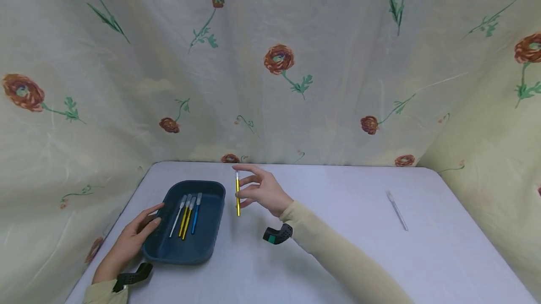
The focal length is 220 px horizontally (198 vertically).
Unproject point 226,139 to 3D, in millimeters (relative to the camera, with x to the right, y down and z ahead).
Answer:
(-123, -43, 711)

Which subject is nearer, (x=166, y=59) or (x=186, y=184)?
(x=166, y=59)

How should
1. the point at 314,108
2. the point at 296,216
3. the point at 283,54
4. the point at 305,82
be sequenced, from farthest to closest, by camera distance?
the point at 314,108, the point at 305,82, the point at 283,54, the point at 296,216

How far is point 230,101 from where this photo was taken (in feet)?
1.955

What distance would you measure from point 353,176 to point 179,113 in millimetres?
594

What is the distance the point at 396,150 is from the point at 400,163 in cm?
8.4

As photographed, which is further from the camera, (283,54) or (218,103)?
(218,103)

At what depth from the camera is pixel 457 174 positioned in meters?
0.681

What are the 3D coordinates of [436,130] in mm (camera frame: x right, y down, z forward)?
(509, -69, 636)

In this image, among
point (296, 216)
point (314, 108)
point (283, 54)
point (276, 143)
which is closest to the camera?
point (296, 216)

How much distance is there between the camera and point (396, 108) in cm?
56.9

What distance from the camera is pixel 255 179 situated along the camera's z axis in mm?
523

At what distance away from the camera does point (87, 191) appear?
457mm

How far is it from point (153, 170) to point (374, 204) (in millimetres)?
730

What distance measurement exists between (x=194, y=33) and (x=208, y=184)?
433 millimetres

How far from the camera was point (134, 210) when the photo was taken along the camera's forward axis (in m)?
0.624

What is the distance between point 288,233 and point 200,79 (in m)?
0.441

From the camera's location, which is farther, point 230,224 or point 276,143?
point 276,143

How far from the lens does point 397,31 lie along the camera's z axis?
1.475 feet

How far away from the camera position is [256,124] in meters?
0.653

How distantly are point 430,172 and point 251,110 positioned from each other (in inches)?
25.73

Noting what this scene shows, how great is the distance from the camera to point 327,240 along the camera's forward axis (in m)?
0.385

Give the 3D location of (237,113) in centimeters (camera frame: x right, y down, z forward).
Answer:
(-7.7, -12.3, 63.4)
